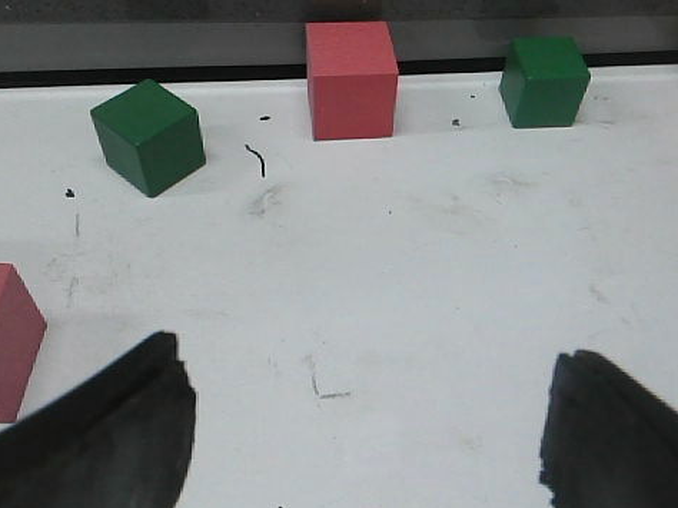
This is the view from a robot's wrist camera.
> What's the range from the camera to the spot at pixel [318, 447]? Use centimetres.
37.6 centimetres
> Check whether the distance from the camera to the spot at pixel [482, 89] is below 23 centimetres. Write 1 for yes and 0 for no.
0
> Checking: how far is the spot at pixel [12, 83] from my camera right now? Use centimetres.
54.6 centimetres
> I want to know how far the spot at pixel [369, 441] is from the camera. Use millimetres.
378 millimetres
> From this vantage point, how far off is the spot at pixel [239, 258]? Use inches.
17.8 inches
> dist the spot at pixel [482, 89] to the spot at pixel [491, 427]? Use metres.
0.290 metres
